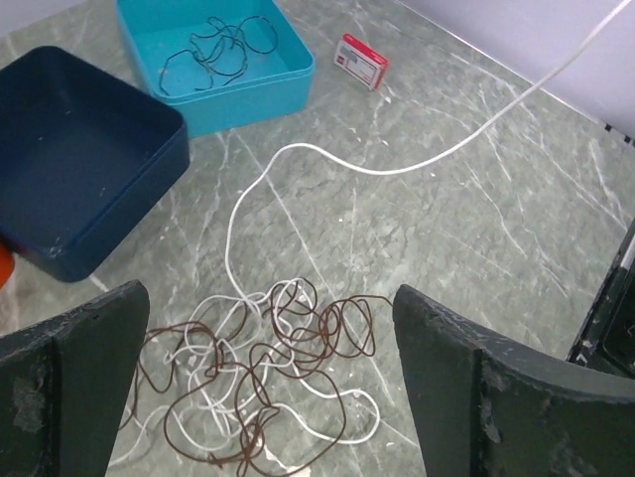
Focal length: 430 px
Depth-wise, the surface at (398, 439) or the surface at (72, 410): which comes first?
The surface at (72, 410).
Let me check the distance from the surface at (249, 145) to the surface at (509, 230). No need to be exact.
About 30 cm.
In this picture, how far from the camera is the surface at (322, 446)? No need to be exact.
About 34 cm.
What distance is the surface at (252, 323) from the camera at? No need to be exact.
About 38 cm.
